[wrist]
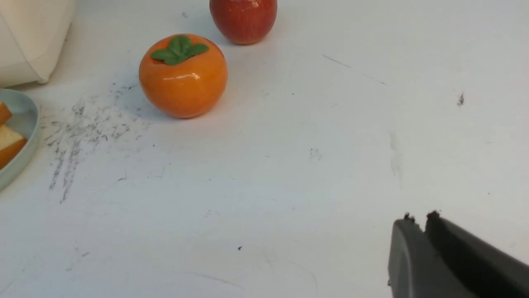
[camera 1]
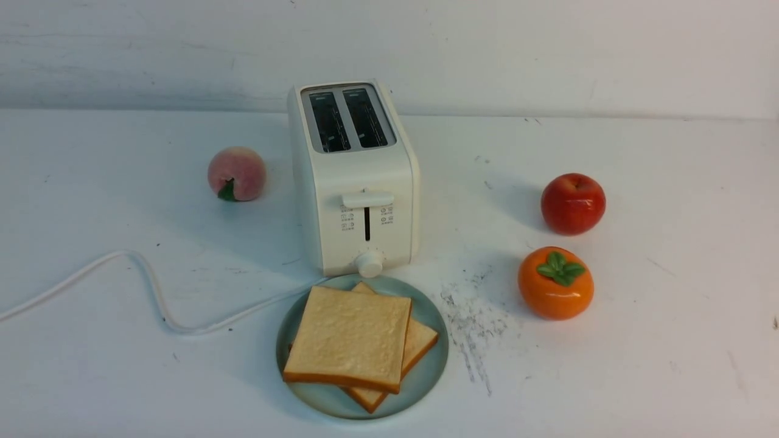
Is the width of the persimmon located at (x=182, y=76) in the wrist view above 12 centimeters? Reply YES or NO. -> NO
